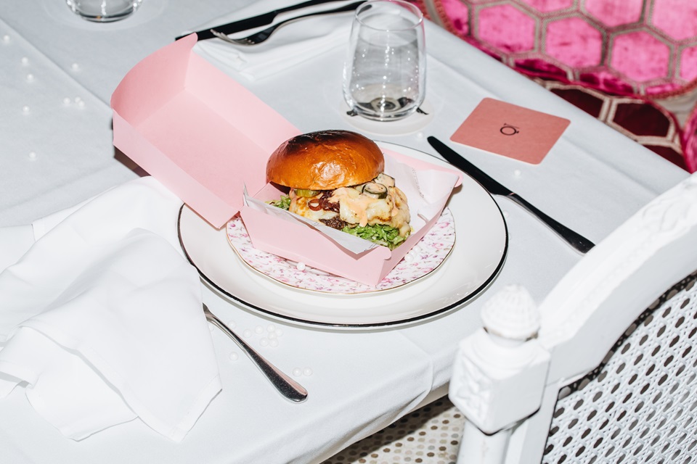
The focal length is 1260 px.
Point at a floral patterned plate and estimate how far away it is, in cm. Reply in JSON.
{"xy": [343, 285], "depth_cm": 99.8}
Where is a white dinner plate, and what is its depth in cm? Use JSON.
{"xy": [364, 307], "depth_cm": 98.8}
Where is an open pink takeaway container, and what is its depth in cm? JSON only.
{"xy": [233, 159], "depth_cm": 114.6}
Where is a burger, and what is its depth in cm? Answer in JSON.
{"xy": [340, 185], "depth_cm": 103.6}
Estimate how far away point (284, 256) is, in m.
1.02
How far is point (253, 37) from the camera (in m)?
1.31
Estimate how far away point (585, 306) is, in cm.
76.3
